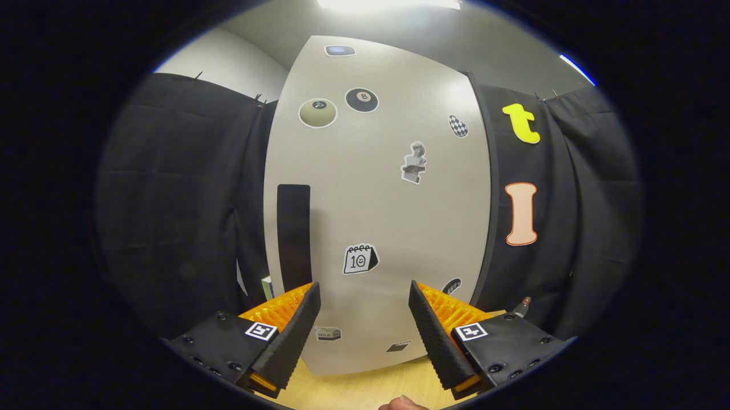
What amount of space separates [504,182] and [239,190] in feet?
4.35

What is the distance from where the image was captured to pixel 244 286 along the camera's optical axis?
853 mm

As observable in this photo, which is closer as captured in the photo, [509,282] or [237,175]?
[509,282]

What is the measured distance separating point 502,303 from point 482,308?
0.10 metres

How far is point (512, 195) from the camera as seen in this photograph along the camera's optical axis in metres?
0.62

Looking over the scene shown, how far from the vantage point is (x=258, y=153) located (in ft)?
2.92

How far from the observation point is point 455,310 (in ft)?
0.32

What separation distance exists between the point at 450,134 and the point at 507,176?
0.62 m

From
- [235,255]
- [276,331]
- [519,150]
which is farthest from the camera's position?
[235,255]

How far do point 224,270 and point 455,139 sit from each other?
45.11 inches

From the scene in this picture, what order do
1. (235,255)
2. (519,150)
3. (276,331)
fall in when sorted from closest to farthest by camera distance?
1. (276,331)
2. (519,150)
3. (235,255)

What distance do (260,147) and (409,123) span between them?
40.17 inches

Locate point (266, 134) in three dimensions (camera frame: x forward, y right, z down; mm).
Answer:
(899, -619, -532)

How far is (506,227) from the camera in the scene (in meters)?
0.64

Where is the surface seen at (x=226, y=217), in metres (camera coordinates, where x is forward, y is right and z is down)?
(0.797, -0.780, 0.030)

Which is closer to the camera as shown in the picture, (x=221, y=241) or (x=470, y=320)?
(x=470, y=320)

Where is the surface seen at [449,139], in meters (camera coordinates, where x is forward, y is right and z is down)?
(0.231, 0.113, -0.120)

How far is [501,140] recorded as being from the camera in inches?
24.57

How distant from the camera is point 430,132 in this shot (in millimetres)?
217

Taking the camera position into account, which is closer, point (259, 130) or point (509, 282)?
point (509, 282)

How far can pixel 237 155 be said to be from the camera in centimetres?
83.6

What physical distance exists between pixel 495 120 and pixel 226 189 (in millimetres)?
1418

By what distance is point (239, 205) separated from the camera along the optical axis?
0.86 m
